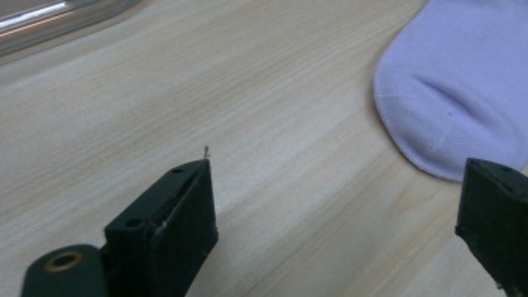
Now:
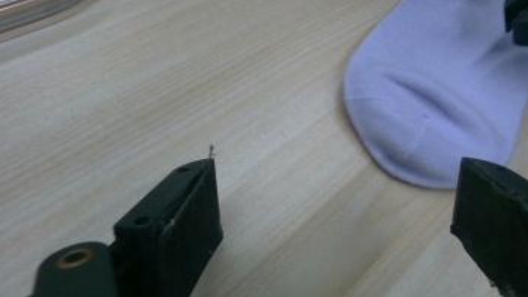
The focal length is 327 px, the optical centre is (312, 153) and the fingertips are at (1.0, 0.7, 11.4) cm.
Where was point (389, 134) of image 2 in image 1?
[417, 130]
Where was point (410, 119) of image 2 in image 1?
[437, 116]
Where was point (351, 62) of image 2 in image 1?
[380, 63]
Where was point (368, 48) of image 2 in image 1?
[395, 51]
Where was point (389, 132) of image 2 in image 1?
[417, 128]
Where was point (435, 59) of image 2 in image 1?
[458, 61]
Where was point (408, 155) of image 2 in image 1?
[436, 149]
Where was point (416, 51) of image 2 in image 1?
[440, 54]
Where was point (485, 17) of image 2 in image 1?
[504, 22]
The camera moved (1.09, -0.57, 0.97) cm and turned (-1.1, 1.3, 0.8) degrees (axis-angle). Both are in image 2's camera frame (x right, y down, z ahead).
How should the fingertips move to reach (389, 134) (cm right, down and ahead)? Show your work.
In image 1: (417, 130)
Lens distortion: small
Corrected for the turn = (417, 130) rotated by (1.1, -1.3, -0.8) degrees = (409, 122)
Parallax in x = 409 − 389 = 20 px
Pixels from centre = 409 − 312 = 97 px
Depth = (focal length × move right − pixels from centre × move ahead) / parallax = (327 × 1.09 − 97 × 0.97) / 20 = (356.43 − 94.09) / 20 = 262.34 / 20 = 13.1 cm
Right of the camera = (x − centre x) × depth / focal length = (389 − 312) × 13.1 / 327 = 3.1 cm
Down from the camera = (y − centre y) × depth / focal length = (134 − 153) × 13.1 / 327 = -0.8 cm
From the fingertips = (right, down, depth) − fingertips = (3.1, -0.8, 13.1) − (1.0, 0.7, 11.4) = (2.1, -1.5, 1.7) cm
Between the fingers? no
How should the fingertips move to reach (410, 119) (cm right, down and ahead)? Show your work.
In image 1: (437, 116)
Lens distortion: small
Corrected for the turn = (437, 116) rotated by (1.1, -1.3, -0.8) degrees = (428, 108)
Parallax in x = 428 − 410 = 18 px
Pixels from centre = 428 − 312 = 116 px
Depth = (focal length × move right − pixels from centre × move ahead) / parallax = (327 × 1.09 − 116 × 0.97) / 18 = (356.43 − 112.52) / 18 = 243.91 / 18 = 13.6 cm
Right of the camera = (x − centre x) × depth / focal length = (410 − 312) × 13.6 / 327 = 4.1 cm
Down from the camera = (y − centre y) × depth / focal length = (119 − 153) × 13.6 / 327 = -1.4 cm
From the fingertips = (right, down, depth) − fingertips = (4.1, -1.4, 13.6) − (1.0, 0.7, 11.4) = (3.1, -2.1, 2.2) cm
Between the fingers? no
